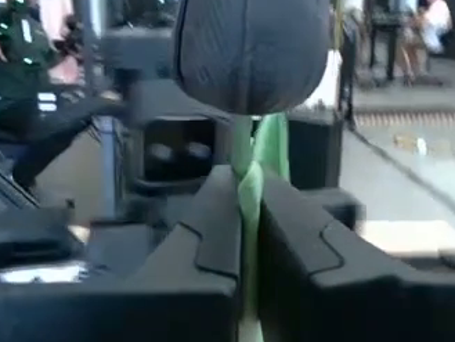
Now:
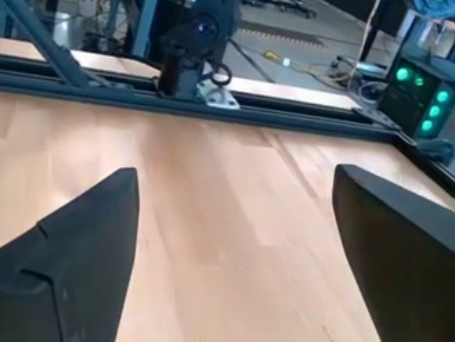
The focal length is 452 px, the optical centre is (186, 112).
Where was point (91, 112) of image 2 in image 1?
hidden
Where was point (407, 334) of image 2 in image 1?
on the gripper
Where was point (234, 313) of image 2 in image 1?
out of view
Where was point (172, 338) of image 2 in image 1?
out of view
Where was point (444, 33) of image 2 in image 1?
out of view
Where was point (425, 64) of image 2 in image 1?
out of view
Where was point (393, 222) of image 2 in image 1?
on the gripper
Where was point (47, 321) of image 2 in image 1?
on the gripper
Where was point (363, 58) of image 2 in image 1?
out of view
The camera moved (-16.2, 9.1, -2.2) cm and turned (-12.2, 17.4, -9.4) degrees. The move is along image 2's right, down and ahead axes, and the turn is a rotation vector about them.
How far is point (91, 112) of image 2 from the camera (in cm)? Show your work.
In image 1: hidden, so can't triangulate
Depth ~ 57.2 cm
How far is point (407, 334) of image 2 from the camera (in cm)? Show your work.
In image 1: it moves with the camera, so can't triangulate
Depth ~ 7.7 cm
